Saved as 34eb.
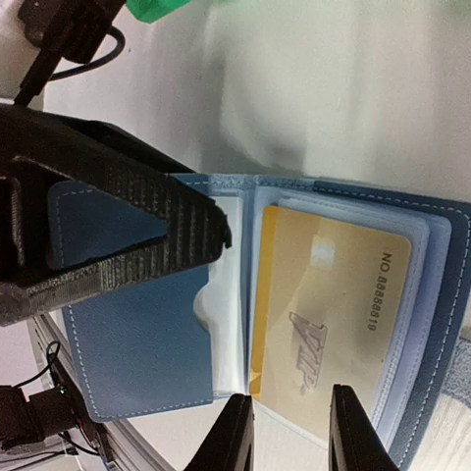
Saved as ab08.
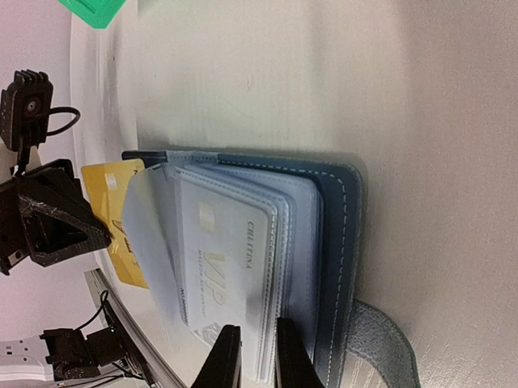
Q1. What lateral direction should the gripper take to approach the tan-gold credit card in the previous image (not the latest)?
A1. right

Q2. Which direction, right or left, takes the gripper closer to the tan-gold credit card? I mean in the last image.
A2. left

